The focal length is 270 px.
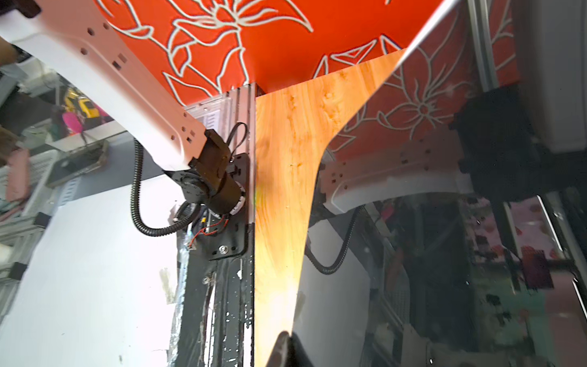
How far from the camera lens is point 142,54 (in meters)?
0.622

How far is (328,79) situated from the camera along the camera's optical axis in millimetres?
599

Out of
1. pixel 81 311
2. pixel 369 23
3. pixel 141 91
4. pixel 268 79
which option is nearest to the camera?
pixel 141 91

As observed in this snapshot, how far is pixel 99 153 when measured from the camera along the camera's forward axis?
735mm

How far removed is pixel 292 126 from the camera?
1.838 ft

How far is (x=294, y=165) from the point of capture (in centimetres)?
50.7

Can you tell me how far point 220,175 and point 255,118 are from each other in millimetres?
231

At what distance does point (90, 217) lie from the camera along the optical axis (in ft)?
2.028

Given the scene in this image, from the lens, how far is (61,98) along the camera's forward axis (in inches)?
29.64

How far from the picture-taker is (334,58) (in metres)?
0.647

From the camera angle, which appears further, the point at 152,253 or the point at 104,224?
the point at 104,224

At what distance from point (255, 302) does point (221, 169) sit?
19.1 cm

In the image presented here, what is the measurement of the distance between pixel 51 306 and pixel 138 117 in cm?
44.4

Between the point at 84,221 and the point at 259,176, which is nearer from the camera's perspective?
the point at 259,176

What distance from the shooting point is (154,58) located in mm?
630

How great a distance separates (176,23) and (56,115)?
1.471ft

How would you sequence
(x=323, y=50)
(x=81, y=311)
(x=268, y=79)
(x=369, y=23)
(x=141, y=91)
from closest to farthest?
1. (x=141, y=91)
2. (x=81, y=311)
3. (x=369, y=23)
4. (x=323, y=50)
5. (x=268, y=79)

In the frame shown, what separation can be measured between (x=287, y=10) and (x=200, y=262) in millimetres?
485

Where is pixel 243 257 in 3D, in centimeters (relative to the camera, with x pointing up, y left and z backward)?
(-11.3, 8.0, -44.6)

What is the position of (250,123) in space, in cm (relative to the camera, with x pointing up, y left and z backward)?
(12.3, 9.2, -60.9)

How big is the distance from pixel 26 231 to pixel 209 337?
0.551m

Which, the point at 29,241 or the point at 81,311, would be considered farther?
the point at 29,241

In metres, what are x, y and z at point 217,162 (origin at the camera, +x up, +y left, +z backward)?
(0.028, 0.110, -0.410)
